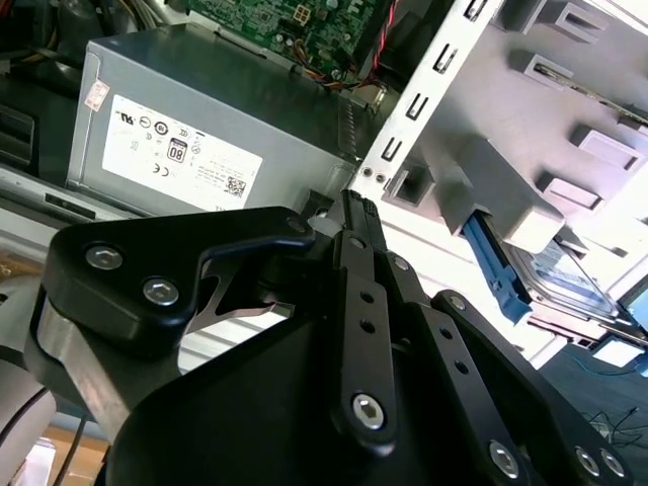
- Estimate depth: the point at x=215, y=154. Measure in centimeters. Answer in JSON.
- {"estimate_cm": 20.7}
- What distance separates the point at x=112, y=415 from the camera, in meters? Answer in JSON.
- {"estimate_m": 0.067}
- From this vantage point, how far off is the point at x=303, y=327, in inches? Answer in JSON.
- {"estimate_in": 3.4}
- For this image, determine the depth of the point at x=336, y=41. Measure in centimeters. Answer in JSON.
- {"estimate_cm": 30.2}
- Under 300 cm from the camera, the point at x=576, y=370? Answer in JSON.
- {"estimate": true}
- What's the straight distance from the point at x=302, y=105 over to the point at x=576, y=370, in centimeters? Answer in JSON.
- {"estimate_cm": 192.1}
